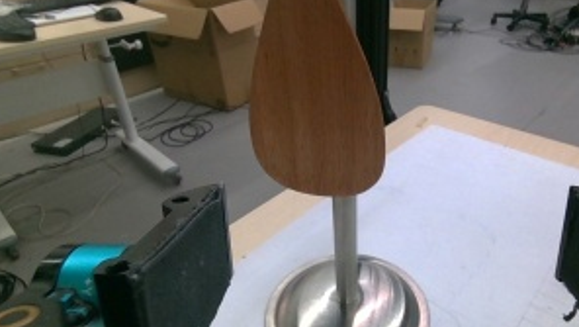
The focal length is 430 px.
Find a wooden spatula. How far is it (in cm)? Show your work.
Pixel: (315, 104)
Endpoints: (255, 74), (370, 74)
Apparent size = 370 - 255 = 115 px
Physical size ≈ 5.4 cm
Depth = focal length * physical size / apparent size = 430 * 5.4 / 115 = 20.2 cm
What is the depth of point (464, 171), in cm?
59.1
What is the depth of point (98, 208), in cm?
158.8
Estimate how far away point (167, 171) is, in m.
1.67
